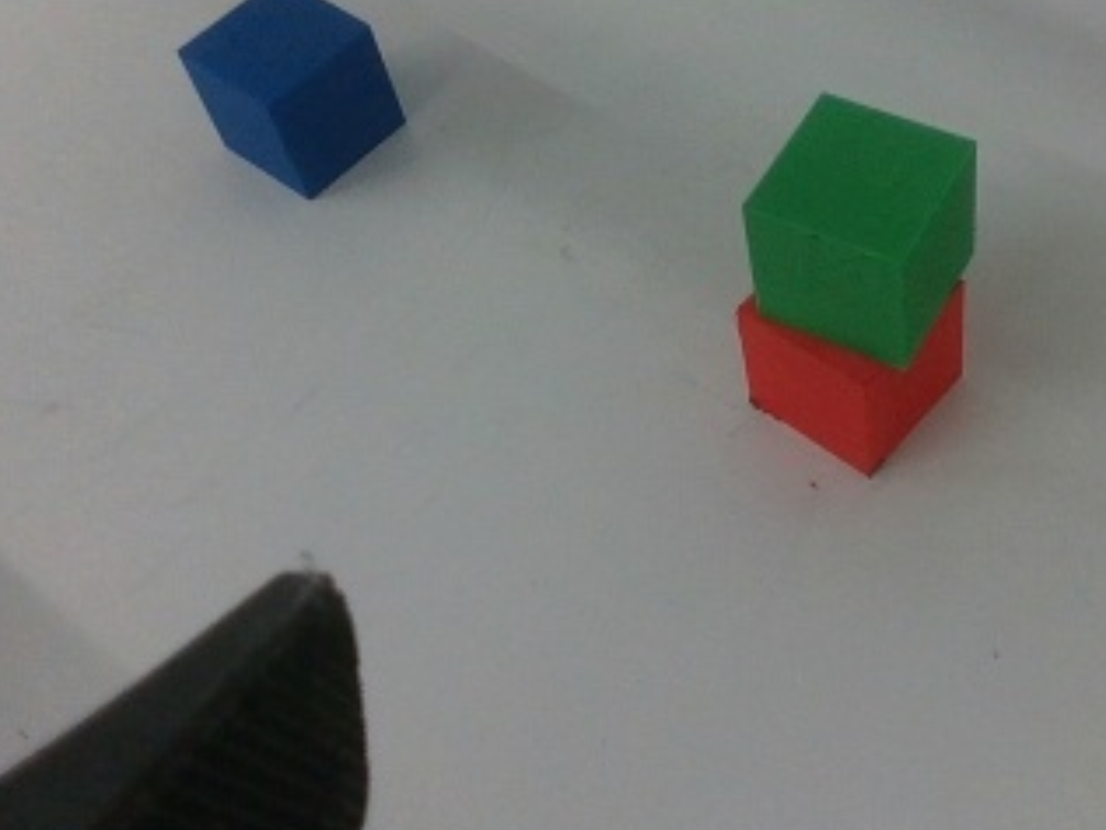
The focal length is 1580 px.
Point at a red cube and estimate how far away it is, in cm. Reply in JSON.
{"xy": [834, 393], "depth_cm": 47.2}
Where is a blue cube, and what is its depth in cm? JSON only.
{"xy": [281, 64], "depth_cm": 56.0}
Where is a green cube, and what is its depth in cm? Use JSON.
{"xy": [866, 194], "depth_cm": 43.1}
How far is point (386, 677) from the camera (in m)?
0.468
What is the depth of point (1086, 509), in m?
0.484
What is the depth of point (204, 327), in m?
0.552
